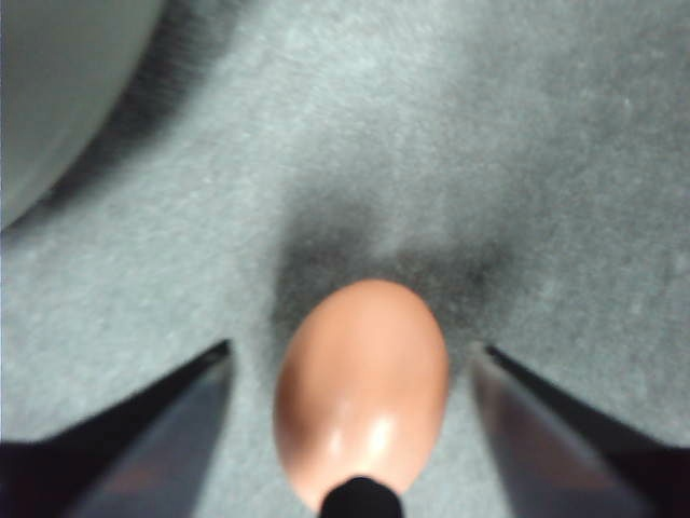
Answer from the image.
Question: What is the distance between the camera and the brown egg at (362, 387)?
Answer: 110mm

Question: Sideways, where's the brown egg at (362, 387) compared to the fingertips?
Answer: right by 2mm

